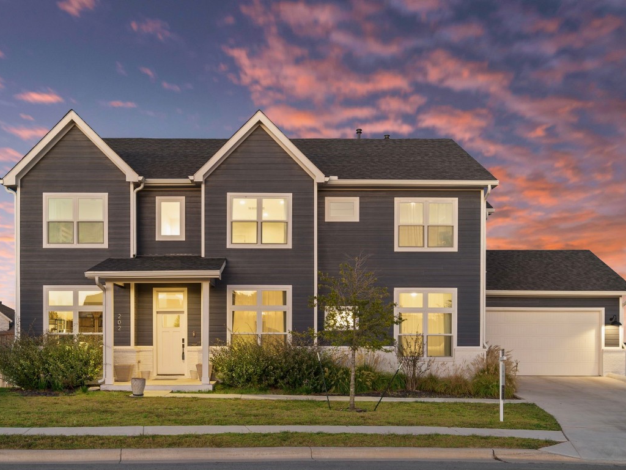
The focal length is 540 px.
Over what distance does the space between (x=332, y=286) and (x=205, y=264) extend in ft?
14.2

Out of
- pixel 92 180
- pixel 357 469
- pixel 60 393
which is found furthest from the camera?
pixel 92 180

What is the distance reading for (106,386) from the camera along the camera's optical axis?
619 inches

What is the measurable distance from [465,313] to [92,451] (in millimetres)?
12613

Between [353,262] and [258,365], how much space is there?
480 cm

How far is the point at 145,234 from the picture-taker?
710 inches

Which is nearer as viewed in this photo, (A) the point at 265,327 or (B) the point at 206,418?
(B) the point at 206,418

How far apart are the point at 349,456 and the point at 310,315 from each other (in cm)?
844

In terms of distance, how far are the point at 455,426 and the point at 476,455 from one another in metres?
1.76

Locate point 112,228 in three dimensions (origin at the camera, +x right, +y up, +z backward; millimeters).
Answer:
(-6590, 210, -17646)

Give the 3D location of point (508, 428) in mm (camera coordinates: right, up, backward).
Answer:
(4060, -4010, -11212)

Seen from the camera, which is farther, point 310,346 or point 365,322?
point 310,346

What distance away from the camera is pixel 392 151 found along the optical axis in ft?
67.9

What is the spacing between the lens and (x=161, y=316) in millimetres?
17761

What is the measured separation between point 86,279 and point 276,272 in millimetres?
6174

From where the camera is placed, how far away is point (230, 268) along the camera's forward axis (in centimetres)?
1763

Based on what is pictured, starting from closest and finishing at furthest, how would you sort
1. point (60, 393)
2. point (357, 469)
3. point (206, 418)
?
point (357, 469) < point (206, 418) < point (60, 393)

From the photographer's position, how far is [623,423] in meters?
12.5

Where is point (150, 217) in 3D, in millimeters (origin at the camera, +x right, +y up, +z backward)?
(-5459, 585, -18088)

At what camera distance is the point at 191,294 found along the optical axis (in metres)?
17.8

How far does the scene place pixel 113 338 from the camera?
54.7 ft

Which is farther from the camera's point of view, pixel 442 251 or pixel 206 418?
pixel 442 251

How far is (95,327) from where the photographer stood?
57.6 feet
